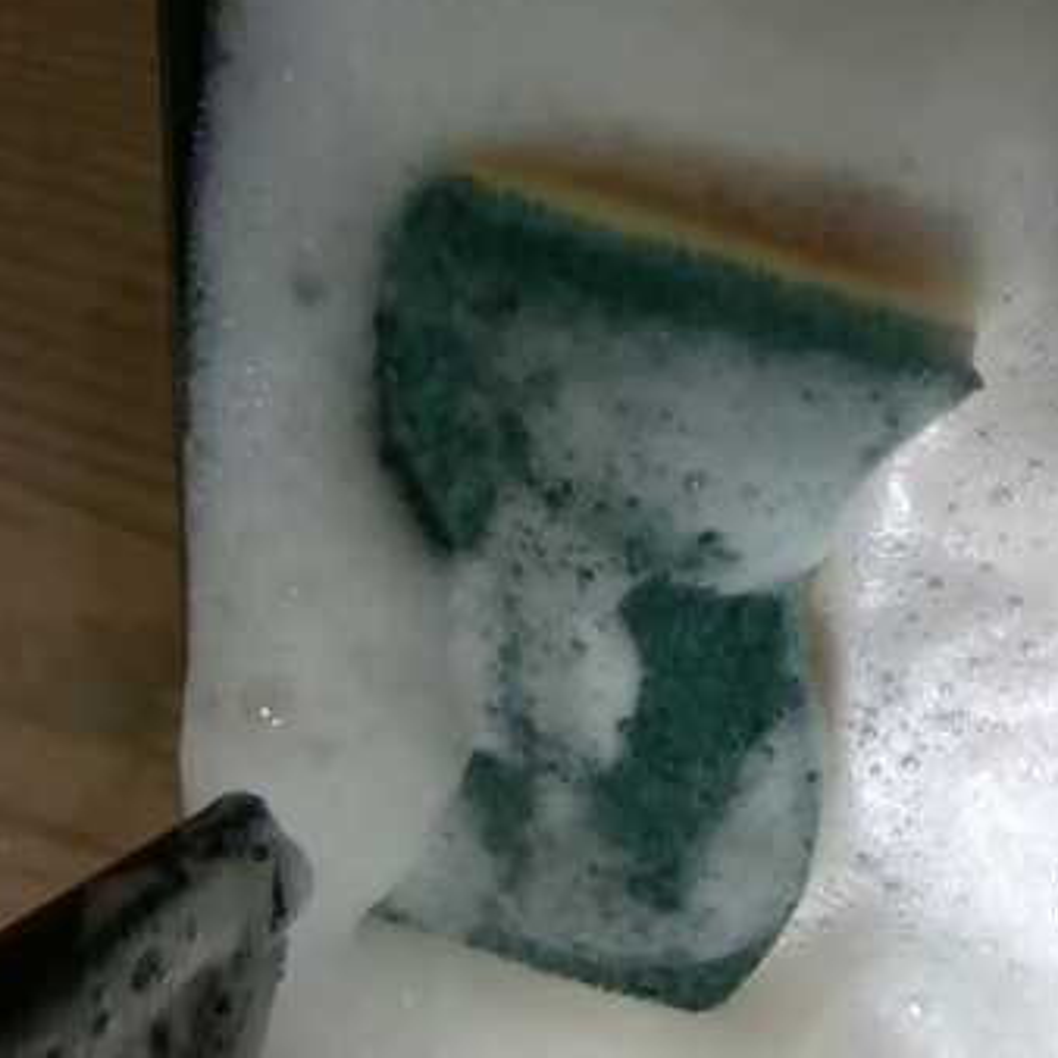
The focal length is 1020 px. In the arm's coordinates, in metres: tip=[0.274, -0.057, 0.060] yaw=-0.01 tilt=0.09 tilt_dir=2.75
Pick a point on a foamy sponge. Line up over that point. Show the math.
Foamy sponge: pixel (662, 380)
Where the gripper would land: (714, 528)
Error right in the picture ≈ -0.007 m
Error up in the picture ≈ 0.027 m
Picture right, in the arm's axes = (cos(yaw), sin(yaw)) = (cos(-0.01), sin(-0.01)) = (1.000, -0.010)
Picture up, in the arm's axes = (-sin(yaw), cos(yaw)) = (0.010, 1.000)
Move = error right * picture right + error up * picture up = -0.007 * (1.000, -0.010) + 0.027 * (0.010, 1.000) = (-0.007, 0.027) m
Goal = tip + move = (0.274, -0.057) + (-0.007, 0.027) = (0.267, -0.030) m
Length of the move = sqrt((-0.007)^2 + 0.027^2) = 0.028 m
Lined up to begin with (within 0.02 m)? 0.028 >= 0.02, so no
